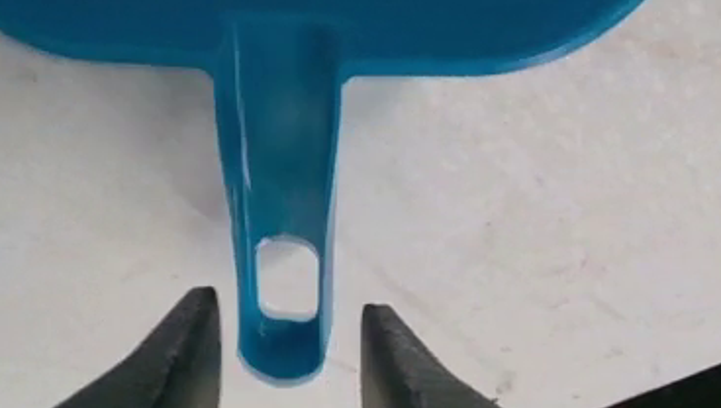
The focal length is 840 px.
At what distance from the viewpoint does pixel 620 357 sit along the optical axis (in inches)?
8.33

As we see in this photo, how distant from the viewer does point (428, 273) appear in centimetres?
19.6

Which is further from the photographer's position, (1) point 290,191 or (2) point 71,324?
(2) point 71,324

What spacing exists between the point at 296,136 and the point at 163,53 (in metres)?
0.026

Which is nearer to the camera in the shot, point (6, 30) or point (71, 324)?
point (6, 30)

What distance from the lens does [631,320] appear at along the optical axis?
20.3 cm

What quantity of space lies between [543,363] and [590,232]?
45 millimetres

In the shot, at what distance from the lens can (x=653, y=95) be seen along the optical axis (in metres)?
0.163

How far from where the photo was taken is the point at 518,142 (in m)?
0.171

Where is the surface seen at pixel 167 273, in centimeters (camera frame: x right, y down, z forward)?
(-4.7, 1.7, 20.0)

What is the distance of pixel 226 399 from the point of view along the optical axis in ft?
0.753

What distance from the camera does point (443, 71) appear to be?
0.438 feet

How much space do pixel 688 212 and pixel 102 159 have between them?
0.124 metres

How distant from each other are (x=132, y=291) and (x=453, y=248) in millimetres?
79

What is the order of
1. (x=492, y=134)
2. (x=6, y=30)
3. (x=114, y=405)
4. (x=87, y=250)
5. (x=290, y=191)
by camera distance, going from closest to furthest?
1. (x=114, y=405)
2. (x=6, y=30)
3. (x=290, y=191)
4. (x=492, y=134)
5. (x=87, y=250)

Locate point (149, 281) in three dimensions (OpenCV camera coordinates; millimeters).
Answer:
(-51, 19, 201)

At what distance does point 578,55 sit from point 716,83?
0.086 ft

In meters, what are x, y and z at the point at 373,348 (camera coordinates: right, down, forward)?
(0.002, 0.020, 0.118)

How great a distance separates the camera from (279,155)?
0.144m

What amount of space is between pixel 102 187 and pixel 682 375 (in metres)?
0.148

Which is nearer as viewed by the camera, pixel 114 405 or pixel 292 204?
pixel 114 405

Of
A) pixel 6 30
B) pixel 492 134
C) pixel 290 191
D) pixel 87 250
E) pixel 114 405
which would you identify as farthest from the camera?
pixel 87 250

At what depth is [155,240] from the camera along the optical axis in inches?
7.58
